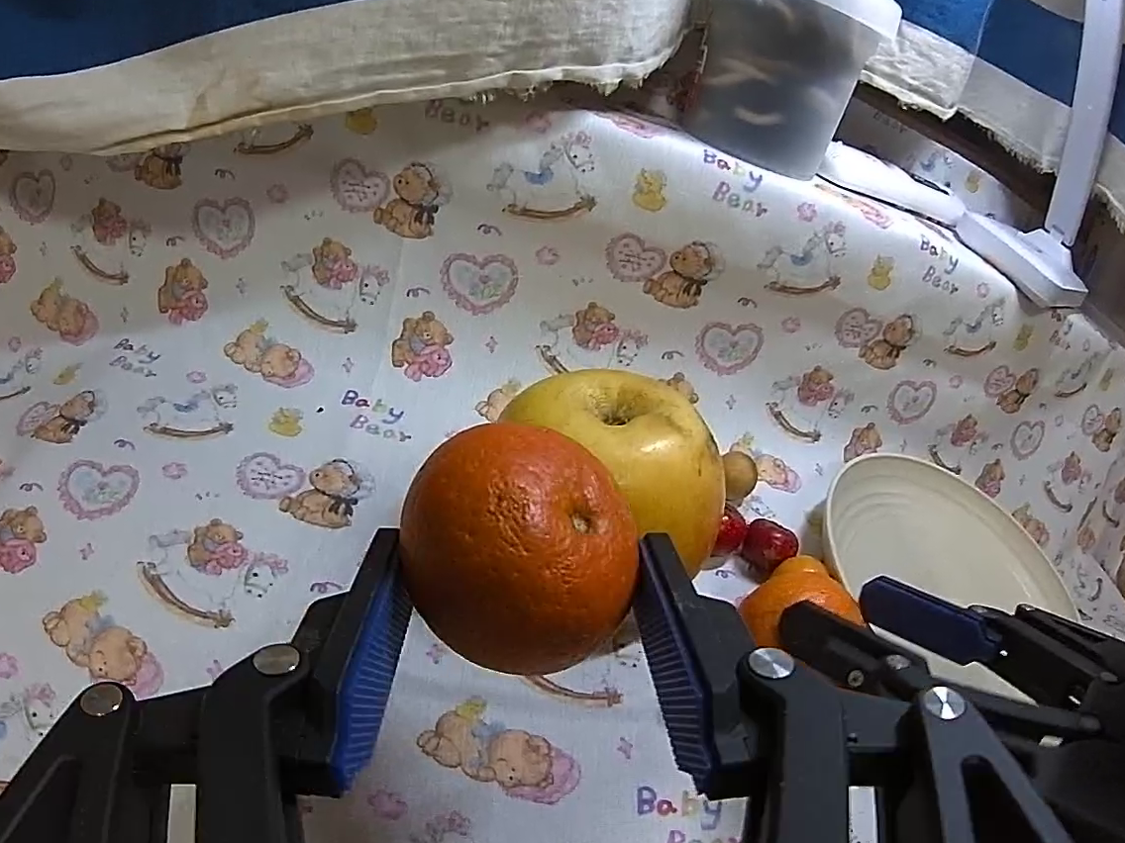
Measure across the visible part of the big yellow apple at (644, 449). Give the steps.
Real span ≈ 7.4 cm
Opposite edges: (553, 376), (722, 512)
Apparent span = √((722 − 553)² + (512 − 376)²) = 217 px
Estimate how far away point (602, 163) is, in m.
0.25
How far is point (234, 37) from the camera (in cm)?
18.5
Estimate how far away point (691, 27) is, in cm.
26.2
